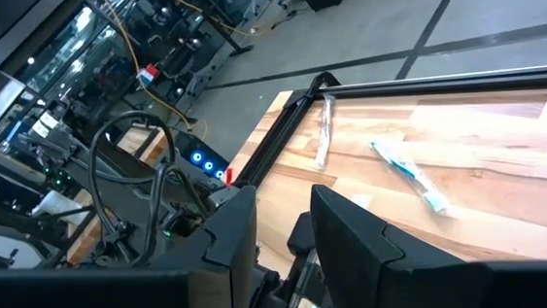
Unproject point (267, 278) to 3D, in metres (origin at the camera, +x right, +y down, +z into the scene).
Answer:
(-0.005, 0.107, 0.275)

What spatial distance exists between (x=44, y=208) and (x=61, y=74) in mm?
2997

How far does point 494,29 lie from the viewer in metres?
1.709

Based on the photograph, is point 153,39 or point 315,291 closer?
point 315,291

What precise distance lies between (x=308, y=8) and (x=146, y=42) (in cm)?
214.8

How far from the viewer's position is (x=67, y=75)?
3815 millimetres

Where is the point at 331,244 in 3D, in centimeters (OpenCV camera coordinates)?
(1.6, 2.4, 8.6)

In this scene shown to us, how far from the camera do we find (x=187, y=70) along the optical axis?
187.96 inches

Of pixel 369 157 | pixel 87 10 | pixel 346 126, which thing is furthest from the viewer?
pixel 87 10

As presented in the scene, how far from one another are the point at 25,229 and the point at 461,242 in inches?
72.34

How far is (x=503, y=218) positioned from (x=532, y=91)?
0.600 ft

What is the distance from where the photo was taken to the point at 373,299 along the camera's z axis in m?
0.065

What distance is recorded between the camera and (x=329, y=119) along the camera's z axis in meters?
0.678

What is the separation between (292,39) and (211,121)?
139.7 centimetres

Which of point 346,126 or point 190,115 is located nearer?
point 346,126

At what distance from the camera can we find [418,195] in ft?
1.445

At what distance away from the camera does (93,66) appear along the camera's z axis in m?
3.856

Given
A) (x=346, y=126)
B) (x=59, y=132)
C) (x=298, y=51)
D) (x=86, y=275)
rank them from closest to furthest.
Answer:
(x=86, y=275)
(x=59, y=132)
(x=346, y=126)
(x=298, y=51)

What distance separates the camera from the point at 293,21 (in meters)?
4.070

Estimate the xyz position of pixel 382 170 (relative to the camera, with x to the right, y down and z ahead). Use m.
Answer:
(0.171, 0.026, 0.508)

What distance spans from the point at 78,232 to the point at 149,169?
128.4 centimetres

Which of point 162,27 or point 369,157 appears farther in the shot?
point 162,27

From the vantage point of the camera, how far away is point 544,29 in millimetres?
1503
